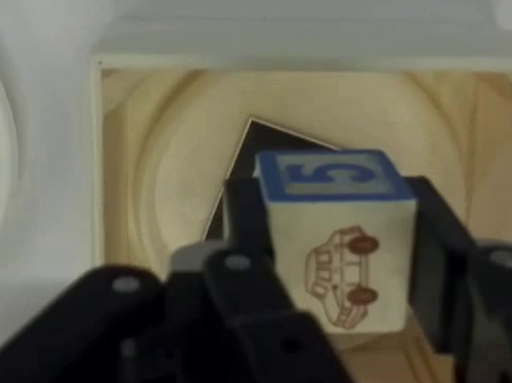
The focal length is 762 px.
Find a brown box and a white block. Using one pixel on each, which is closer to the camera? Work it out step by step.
Brown box: at (329, 50), depth: about 21.6 cm
White block: at (346, 266), depth: about 15.4 cm
Compare the depths: 15.4 < 21.6
Closer: white block
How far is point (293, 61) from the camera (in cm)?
20.6
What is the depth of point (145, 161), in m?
0.273
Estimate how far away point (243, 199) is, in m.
0.155
